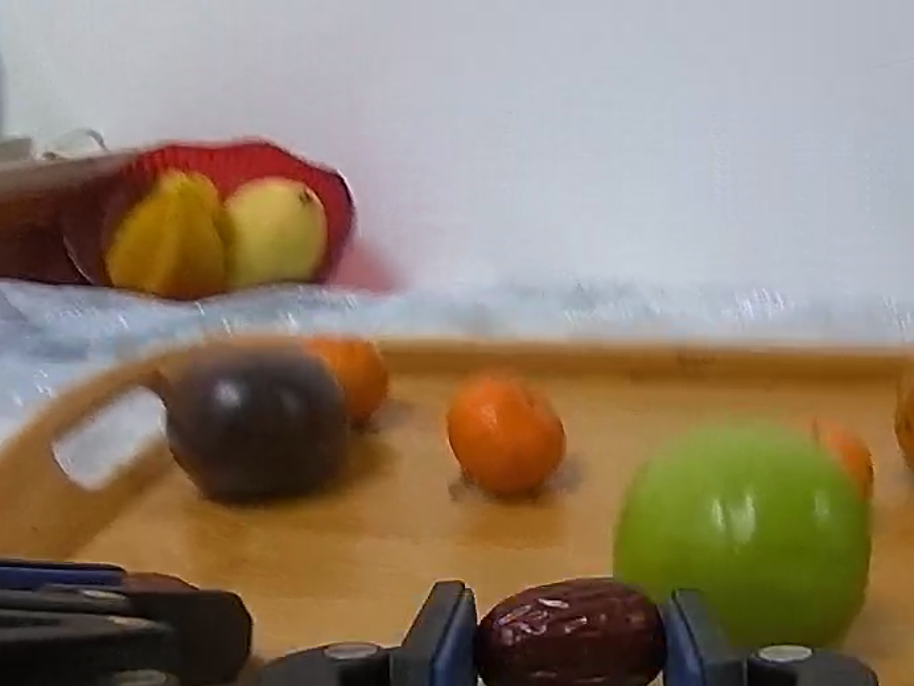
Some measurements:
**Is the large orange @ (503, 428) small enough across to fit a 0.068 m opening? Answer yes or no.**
Yes

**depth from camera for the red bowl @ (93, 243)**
0.638 m

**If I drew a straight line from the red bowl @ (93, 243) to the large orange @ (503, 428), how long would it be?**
0.477 m

